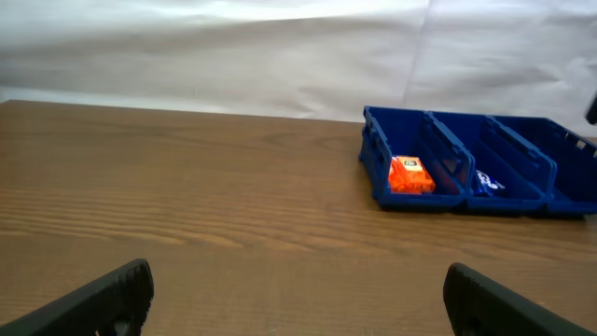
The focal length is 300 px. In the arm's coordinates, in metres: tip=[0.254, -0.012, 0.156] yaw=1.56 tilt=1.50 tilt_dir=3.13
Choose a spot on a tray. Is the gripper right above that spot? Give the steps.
Tray: pixel (448, 202)
Spot straight below the gripper: below the picture
Error right in the picture ≈ 0.181 m
Error up in the picture ≈ 0.236 m
Picture right, in the arm's axes = (cos(yaw), sin(yaw)) = (cos(1.56), sin(1.56)) = (0.011, 1.000)
Picture up, in the arm's axes = (-sin(yaw), cos(yaw)) = (-1.000, 0.011)
Move = error right × picture right + error up × picture up = 0.181 × (0.011, 1.000) + 0.236 × (-1.000, 0.011) = (-0.234, 0.184) m
New position = tip + move = (0.254, -0.012) + (-0.234, 0.184) = (0.020, 0.172) m
Length of the move = √((-0.234)² + 0.184²) = 0.298 m
Lined up (within 0.02 m)? 0.298 ≥ 0.02, so no
